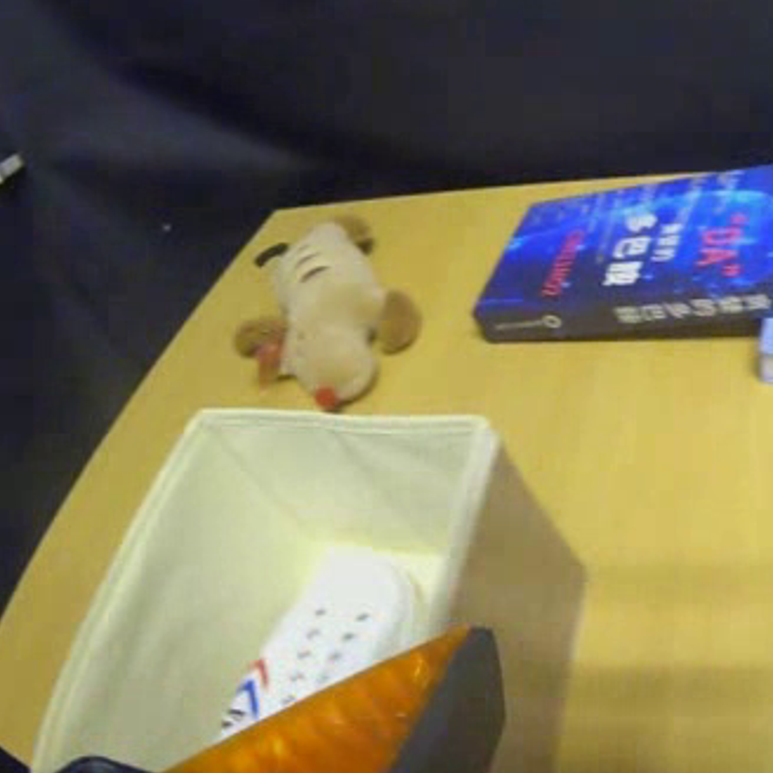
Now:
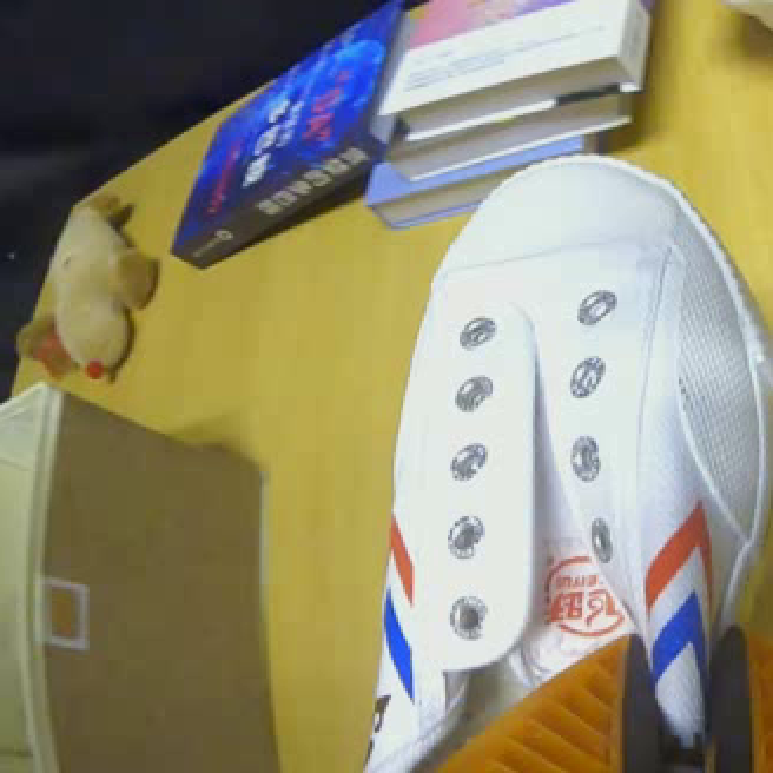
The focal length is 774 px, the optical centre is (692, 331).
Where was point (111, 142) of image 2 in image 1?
[353, 165]
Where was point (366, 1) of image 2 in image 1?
[695, 144]
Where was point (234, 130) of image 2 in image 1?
[564, 219]
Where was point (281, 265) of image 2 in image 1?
[610, 373]
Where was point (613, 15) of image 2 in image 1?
out of view
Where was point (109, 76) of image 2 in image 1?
[397, 103]
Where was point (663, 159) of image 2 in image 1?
out of view
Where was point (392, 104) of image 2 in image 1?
out of view
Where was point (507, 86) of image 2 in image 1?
out of view
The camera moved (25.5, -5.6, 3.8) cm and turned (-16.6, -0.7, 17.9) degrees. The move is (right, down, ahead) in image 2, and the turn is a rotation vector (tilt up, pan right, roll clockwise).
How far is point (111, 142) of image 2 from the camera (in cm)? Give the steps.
Match in image 1: (353, 165)
Lens distortion: too large to triangulate
Depth by eye ≈ 78.8 cm
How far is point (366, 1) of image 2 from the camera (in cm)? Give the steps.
Match in image 1: (695, 144)
Lens distortion: too large to triangulate
Depth by eye ≈ 71.6 cm
